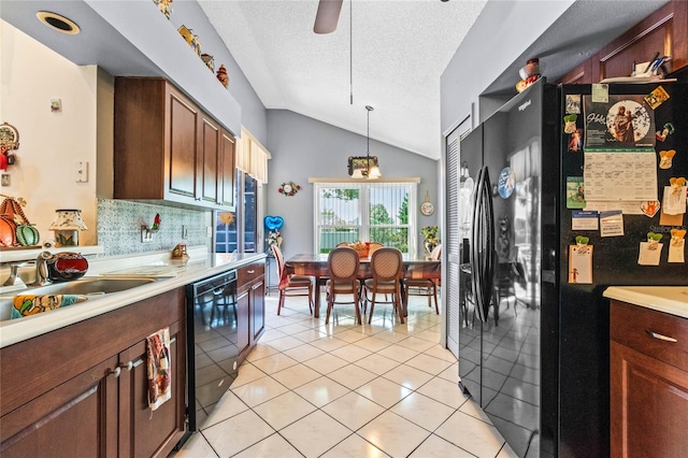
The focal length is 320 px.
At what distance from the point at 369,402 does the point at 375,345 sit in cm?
102

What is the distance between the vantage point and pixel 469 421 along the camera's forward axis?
185 centimetres

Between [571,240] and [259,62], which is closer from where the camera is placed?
[571,240]

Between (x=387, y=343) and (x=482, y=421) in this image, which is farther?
(x=387, y=343)

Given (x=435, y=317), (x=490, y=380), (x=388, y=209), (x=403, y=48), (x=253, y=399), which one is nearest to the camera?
(x=490, y=380)

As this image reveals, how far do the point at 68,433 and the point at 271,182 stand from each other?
5210mm

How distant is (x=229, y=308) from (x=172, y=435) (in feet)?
2.45

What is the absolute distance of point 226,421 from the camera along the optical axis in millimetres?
1851

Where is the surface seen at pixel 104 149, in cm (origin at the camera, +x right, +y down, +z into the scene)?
(-145, -48, 193)

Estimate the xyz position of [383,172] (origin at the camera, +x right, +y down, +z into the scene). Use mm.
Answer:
(728, -1047, 5898)

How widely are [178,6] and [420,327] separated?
390cm

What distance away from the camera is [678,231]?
1296 millimetres

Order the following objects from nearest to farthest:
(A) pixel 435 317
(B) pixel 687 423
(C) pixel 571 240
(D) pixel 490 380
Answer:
1. (B) pixel 687 423
2. (C) pixel 571 240
3. (D) pixel 490 380
4. (A) pixel 435 317

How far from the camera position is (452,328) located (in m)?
2.90

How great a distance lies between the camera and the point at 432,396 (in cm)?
214

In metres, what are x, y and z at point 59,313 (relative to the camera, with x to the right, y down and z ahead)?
(-0.79, 0.23, 0.88)

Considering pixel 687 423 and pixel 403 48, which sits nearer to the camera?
pixel 687 423

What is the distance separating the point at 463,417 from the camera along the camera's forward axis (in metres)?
1.89

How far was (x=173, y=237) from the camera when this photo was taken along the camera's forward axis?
274 cm

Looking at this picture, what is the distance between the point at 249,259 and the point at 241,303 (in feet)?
1.24

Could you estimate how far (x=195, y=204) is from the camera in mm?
2467

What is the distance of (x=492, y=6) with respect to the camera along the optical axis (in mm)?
2098

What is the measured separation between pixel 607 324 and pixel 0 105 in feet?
10.2
